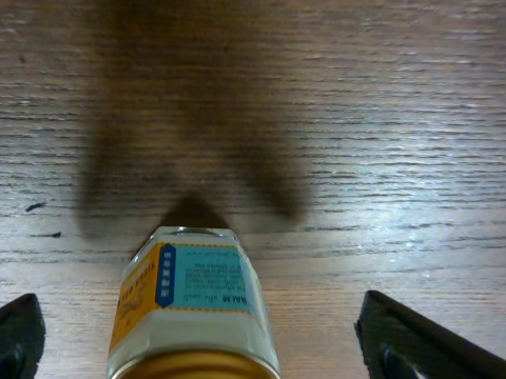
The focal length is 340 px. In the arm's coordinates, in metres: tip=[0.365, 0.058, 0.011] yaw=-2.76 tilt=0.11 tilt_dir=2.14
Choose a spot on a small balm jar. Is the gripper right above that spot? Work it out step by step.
Small balm jar: at (188, 305)
Going straight down, the gripper lands at: (200, 255)
Gap right in the image: about -0.003 m
Gap up in the image: about 0.015 m (measured in the arm's xy plane; from this camera angle, the point appears below the landing spot)
Image right, in the arm's axes = (cos(yaw), sin(yaw)) = (cos(-2.76), sin(-2.76)) = (-0.928, -0.372)
Image up, in the arm's axes = (-sin(yaw), cos(yaw)) = (0.372, -0.928)
Move = gap right * image right + gap up * image up = -0.003 * (-0.928, -0.372) + 0.015 * (0.372, -0.928) = (0.008, -0.013) m
Goal = tip + move = (0.365, 0.058) + (0.008, -0.013) = (0.373, 0.045) m
Distance to move = sqrt(0.008^2 + (-0.013)^2) = 0.015 m
Lined up (within 0.02 m)? 0.015 < 0.02, so yes
